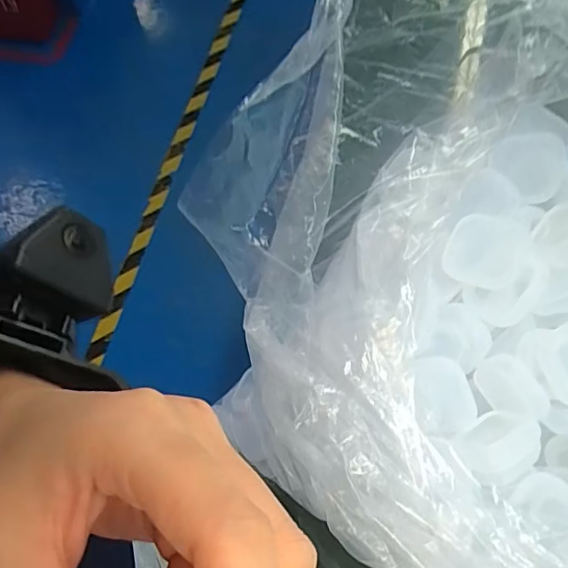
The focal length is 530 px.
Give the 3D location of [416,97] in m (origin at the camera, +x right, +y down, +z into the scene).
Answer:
(0.091, -0.117, 0.381)

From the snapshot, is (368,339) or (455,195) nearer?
(368,339)

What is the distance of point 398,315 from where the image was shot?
32.5cm

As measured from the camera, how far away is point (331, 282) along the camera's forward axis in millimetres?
377

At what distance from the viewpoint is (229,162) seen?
340 millimetres

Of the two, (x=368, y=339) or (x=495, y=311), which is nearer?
(x=368, y=339)

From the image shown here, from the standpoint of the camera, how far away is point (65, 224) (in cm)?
18.4

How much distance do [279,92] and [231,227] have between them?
8.5cm

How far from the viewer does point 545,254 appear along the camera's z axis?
37.2 centimetres

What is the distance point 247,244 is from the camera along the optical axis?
37.7cm

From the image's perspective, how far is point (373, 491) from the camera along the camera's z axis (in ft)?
0.891

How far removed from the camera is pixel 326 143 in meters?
0.387

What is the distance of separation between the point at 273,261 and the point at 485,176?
16.7 cm

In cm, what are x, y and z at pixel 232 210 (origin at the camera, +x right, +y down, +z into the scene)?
(-3.1, -4.2, 36.1)

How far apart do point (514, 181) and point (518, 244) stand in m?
0.064

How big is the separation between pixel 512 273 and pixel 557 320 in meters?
0.045

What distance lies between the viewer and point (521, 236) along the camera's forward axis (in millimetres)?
370

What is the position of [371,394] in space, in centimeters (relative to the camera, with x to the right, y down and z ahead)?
(5.3, 6.8, 30.5)

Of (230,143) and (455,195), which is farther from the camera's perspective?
(455,195)

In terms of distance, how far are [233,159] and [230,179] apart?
0.012 metres

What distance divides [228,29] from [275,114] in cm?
225.4
